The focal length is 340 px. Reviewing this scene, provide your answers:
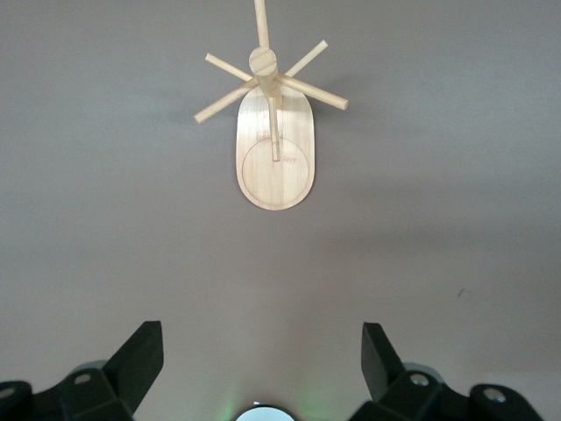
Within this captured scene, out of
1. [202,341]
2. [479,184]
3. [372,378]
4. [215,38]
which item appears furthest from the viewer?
[202,341]

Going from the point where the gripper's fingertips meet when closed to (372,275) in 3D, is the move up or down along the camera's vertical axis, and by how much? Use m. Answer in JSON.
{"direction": "down", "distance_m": 0.055}

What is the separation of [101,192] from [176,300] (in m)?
0.248

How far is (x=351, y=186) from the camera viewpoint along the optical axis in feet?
2.014

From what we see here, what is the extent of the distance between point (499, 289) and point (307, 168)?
1.439 feet

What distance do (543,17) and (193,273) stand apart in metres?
0.746

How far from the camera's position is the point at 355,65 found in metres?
0.573

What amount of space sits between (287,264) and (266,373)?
24.0cm

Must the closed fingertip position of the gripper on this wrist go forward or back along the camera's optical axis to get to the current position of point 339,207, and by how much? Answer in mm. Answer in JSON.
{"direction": "forward", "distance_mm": 458}

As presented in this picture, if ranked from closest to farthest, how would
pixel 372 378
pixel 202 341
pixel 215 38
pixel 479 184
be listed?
pixel 372 378 → pixel 215 38 → pixel 479 184 → pixel 202 341

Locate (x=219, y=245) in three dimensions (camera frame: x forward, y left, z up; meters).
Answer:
(0.640, 0.120, -0.058)

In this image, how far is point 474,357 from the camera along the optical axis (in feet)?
2.224

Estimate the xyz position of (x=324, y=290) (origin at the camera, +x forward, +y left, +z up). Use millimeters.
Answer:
(655, -80, -147)

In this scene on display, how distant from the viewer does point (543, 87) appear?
1.886 ft

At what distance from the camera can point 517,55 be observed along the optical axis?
0.566 meters

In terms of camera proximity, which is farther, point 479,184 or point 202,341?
point 202,341

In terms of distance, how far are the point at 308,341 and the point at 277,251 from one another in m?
0.198

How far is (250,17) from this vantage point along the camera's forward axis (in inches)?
22.10

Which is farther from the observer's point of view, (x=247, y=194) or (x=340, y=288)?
(x=340, y=288)

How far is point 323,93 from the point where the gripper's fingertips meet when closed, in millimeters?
239

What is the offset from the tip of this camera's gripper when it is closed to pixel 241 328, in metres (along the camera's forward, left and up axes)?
(0.510, 0.073, -0.165)

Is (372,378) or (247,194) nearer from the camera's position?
(372,378)

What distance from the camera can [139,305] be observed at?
668 millimetres

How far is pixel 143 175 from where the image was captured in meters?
0.616

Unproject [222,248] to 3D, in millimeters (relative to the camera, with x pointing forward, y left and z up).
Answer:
(641, 115, -65)

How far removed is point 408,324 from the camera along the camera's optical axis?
66.6 centimetres

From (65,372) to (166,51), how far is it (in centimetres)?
67.0
